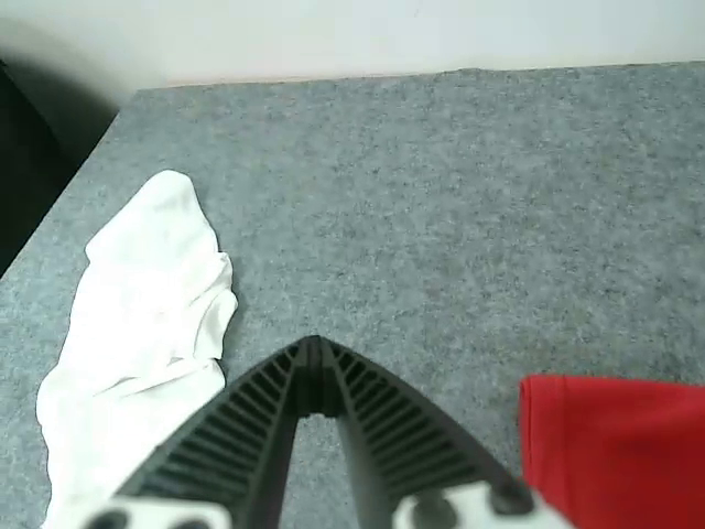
1. How far is the crumpled white shirt at 143,320 to the red shirt at 613,440, in inches? Use a full sentence.
The segment joining the crumpled white shirt at 143,320 and the red shirt at 613,440 has a length of 11.9 inches.
2. Which lies at a shorter distance from the camera: the spot at pixel 442,461 or the red shirt at 613,440? Use a full sentence.
For the spot at pixel 442,461 versus the red shirt at 613,440, closer to the camera is the spot at pixel 442,461.
3. Who is nearer to the camera, the spot at pixel 225,23 or the crumpled white shirt at 143,320? Use a full sentence.
When the spot at pixel 225,23 and the crumpled white shirt at 143,320 are compared by distance to the camera, the closer is the crumpled white shirt at 143,320.
4. Range to the spot at pixel 553,169, in inches? Use a full sentence.
The distance between the lens and the spot at pixel 553,169 is 14.5 inches.
5. Give me the range from the camera to the spot at pixel 447,449. Measure in inches. Use a full sentence.
The depth at the spot at pixel 447,449 is 3.5 inches.
6. Compute the depth of the spot at pixel 527,413 in camera coordinates. Measure in inches. Use a full sentence.
The photo places the spot at pixel 527,413 at a depth of 10.6 inches.
7. Tell me: the spot at pixel 560,76 or the spot at pixel 384,360, which is nearer the camera? Use a full sentence.
Of the spot at pixel 560,76 and the spot at pixel 384,360, the shallower in depth is the spot at pixel 384,360.
8. From the spot at pixel 225,23, how far is the spot at pixel 384,360, in inches? Use a full sentence.
The spot at pixel 384,360 lies at a distance from the spot at pixel 225,23 of about 14.6 inches.
